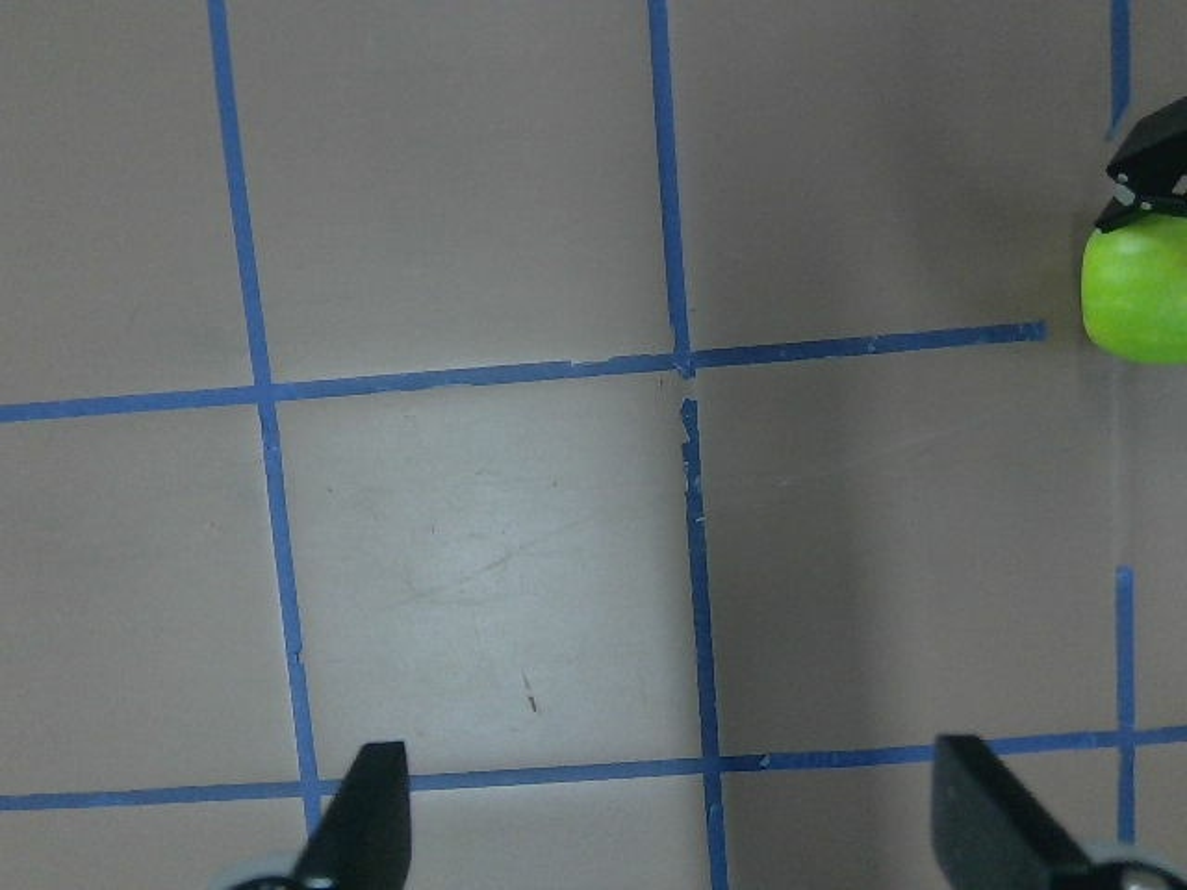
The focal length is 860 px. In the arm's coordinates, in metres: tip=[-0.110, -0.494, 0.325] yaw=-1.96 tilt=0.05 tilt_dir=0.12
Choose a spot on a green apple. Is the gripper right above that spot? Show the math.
Green apple: pixel (1135, 264)
Spot straight below the gripper: (640, 509)
Gap right in the image ≈ 0.236 m
Gap up in the image ≈ 0.123 m
Image right, in the arm's axes = (cos(yaw), sin(yaw)) = (cos(-1.96), sin(-1.96)) = (-0.379, -0.925)
Image up, in the arm's axes = (-sin(yaw), cos(yaw)) = (0.925, -0.379)
Move = gap right * image right + gap up * image up = 0.236 * (-0.379, -0.925) + 0.123 * (0.925, -0.379) = (0.024, -0.265) m
New position = tip + move = (-0.110, -0.494) + (0.024, -0.265) = (-0.086, -0.759) m
Length of the move = sqrt(0.024^2 + (-0.265)^2) = 0.266 m
Lined up (within 0.02 m)? 0.266 >= 0.02, so no
